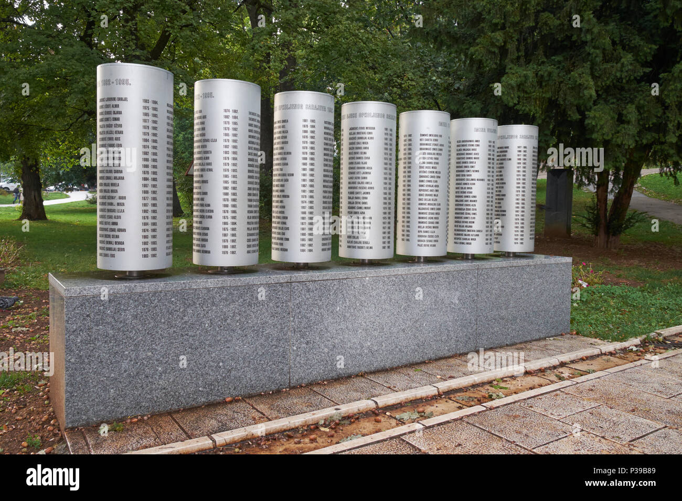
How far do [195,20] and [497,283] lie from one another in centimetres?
1204

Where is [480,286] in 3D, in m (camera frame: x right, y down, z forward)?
(1.67, 0.44, 6.62)

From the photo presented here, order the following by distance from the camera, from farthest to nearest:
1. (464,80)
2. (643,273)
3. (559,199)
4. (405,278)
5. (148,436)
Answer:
1. (559,199)
2. (464,80)
3. (643,273)
4. (405,278)
5. (148,436)

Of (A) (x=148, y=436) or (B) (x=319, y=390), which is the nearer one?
(A) (x=148, y=436)

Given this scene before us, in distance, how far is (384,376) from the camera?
18.5ft

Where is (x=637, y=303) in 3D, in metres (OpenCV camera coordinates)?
(5.34, 0.96, 10.00)

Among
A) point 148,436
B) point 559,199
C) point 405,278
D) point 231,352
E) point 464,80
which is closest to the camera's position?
point 148,436

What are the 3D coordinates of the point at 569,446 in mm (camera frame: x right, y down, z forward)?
(1682, 1442, 4086)

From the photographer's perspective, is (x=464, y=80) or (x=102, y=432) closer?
(x=102, y=432)

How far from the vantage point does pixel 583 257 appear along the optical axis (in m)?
16.1

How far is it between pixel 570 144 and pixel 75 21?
13.8 metres

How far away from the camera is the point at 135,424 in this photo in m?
4.23

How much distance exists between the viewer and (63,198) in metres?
63.4

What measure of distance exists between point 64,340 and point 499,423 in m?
3.41

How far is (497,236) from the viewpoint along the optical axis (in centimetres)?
753

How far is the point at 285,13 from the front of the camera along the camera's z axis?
15617mm

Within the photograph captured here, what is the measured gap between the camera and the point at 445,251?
667 centimetres

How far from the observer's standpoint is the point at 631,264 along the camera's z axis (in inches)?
599

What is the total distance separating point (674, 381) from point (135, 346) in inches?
210

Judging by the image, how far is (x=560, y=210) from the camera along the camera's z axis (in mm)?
20172

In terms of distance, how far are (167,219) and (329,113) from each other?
192 centimetres

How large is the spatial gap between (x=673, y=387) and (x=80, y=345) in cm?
554

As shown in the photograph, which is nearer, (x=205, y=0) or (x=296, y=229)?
(x=296, y=229)
